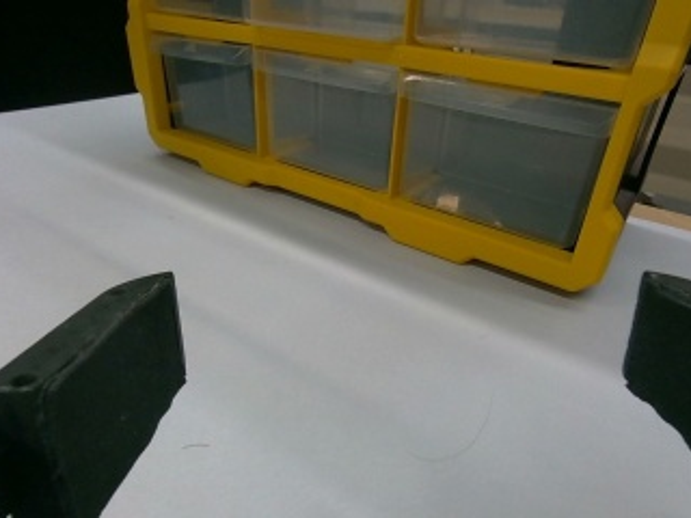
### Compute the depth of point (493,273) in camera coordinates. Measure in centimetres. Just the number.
27.9

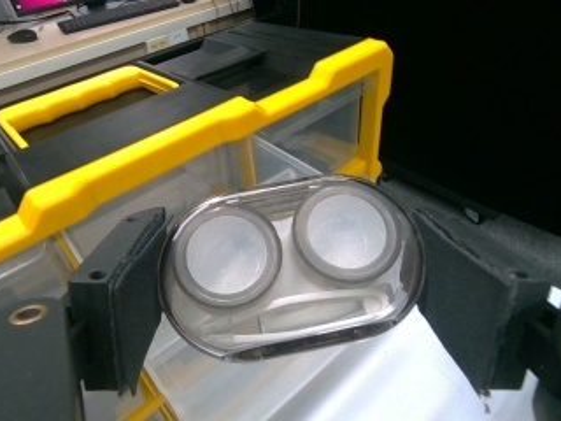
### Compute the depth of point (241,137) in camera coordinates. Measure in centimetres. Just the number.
21.8

